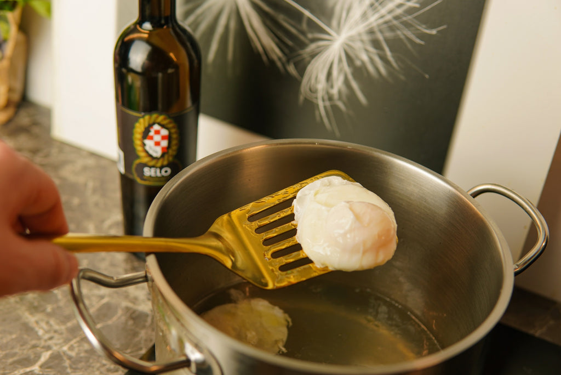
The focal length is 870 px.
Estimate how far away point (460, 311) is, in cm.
64.0
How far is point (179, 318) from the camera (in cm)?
50.4
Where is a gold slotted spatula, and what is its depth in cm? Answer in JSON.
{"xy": [232, 242], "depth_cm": 61.4}
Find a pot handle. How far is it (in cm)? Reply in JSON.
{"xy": [530, 212], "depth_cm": 60.8}
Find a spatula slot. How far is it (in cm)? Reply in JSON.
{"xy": [271, 209], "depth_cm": 68.3}
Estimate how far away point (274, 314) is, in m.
0.669
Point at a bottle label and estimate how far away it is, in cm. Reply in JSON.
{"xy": [153, 145], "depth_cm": 68.2}
